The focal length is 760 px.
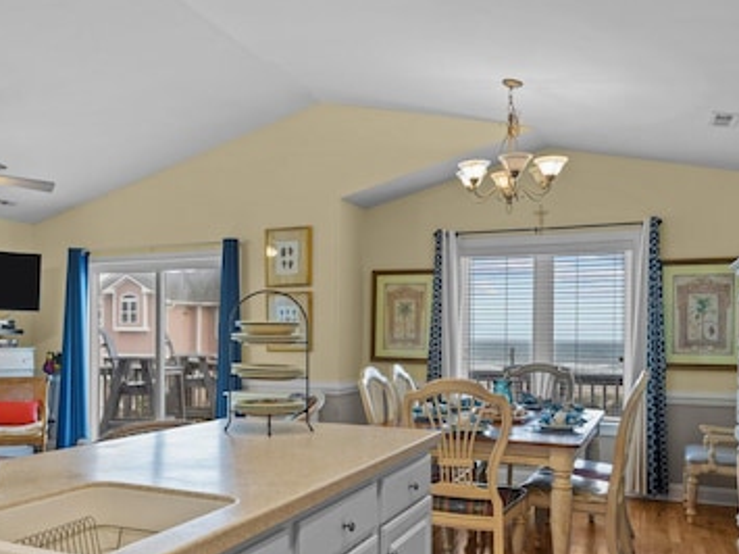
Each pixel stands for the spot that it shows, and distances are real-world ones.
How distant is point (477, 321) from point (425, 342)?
485mm

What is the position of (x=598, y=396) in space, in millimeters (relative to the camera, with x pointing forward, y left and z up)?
(6476, -1856, -995)

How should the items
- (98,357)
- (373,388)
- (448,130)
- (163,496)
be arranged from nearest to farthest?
1. (163,496)
2. (373,388)
3. (448,130)
4. (98,357)

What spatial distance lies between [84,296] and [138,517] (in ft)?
20.1

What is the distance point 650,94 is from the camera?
4.47m

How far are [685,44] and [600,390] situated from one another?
353 cm

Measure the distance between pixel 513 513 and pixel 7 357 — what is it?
5049 millimetres

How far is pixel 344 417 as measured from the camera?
6.41 meters

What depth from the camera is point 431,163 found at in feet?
20.3

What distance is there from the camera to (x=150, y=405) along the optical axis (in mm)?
7380

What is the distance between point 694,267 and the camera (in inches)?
242

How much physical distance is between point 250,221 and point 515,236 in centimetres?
228

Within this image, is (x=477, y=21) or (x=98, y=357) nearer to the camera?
(x=477, y=21)

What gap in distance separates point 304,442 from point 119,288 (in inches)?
219

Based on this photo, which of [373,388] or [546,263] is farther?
[546,263]

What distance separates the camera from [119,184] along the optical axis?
7.21 m

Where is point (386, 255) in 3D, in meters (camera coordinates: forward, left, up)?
(6.96, -0.13, 0.19)

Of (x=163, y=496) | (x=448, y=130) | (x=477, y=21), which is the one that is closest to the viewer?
(x=163, y=496)

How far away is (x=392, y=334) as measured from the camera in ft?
22.6

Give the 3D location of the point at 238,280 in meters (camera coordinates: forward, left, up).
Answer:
(6.72, 1.18, -0.03)

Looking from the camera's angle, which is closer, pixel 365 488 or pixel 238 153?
pixel 365 488

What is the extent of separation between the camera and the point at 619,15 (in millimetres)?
3386

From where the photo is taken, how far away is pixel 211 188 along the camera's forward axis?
697cm
